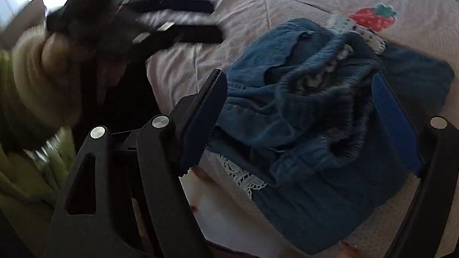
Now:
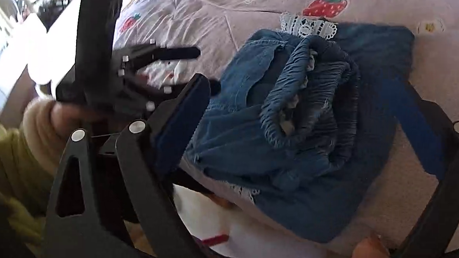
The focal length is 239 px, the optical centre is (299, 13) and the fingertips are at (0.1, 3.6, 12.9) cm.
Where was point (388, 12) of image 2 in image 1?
[434, 43]
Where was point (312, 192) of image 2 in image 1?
[317, 202]
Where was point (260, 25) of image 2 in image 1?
[301, 16]
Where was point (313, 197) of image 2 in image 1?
[317, 208]
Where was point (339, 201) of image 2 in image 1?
[342, 219]
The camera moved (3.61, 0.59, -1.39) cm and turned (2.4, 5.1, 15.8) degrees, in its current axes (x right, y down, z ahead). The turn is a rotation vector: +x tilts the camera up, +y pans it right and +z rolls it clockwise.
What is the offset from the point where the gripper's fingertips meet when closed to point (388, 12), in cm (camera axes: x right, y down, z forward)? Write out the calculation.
Same point in image 1: (434, 43)
Lens distortion: too large to triangulate
Estimated depth ≈ 29.6 cm
Right of the camera ≈ 11.6 cm
Down from the camera ≈ -0.1 cm
Offset = (right, down, depth) − fingertips = (11.6, -0.1, 29.6) − (0.1, 3.6, 12.9) = (11.5, -3.7, 16.7) cm
Between the fingers? no
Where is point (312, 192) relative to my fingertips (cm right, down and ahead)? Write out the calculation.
Same point in image 1: (317, 202)
Lens distortion: too large to triangulate
Estimated depth ≈ 15.4 cm
Right of the camera ≈ 1.0 cm
Down from the camera ≈ 14.7 cm
Offset = (right, down, depth) − fingertips = (1.0, 14.7, 15.4) − (0.1, 3.6, 12.9) = (0.9, 11.1, 2.5) cm
Between the fingers? no
